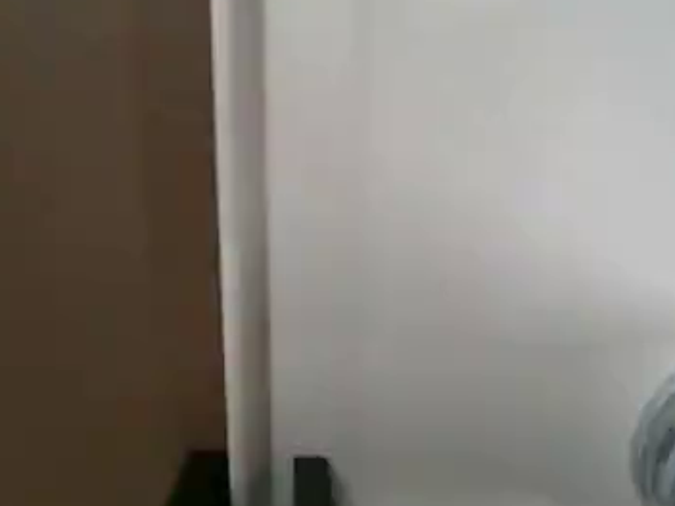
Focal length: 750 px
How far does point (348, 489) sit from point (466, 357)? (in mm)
approximately 37mm
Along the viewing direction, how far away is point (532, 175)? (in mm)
approximately 136mm
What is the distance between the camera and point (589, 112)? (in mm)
approximately 134mm
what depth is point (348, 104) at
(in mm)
approximately 129mm
